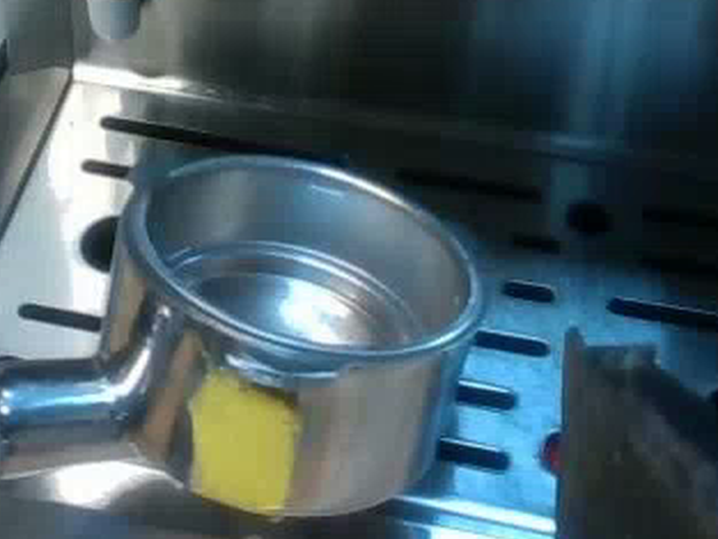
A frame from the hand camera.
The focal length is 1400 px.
camera to pixel 239,189 distance pls Answer: Approx. 27.3 centimetres
camera to pixel 72,99 distance pls Answer: Approx. 37.2 centimetres
camera to pixel 411,514 distance pls Answer: Approx. 29.6 centimetres
camera to pixel 498,508 distance pls Answer: Approx. 29.5 centimetres
camera to pixel 631,184 distance pls Answer: Approx. 35.6 centimetres
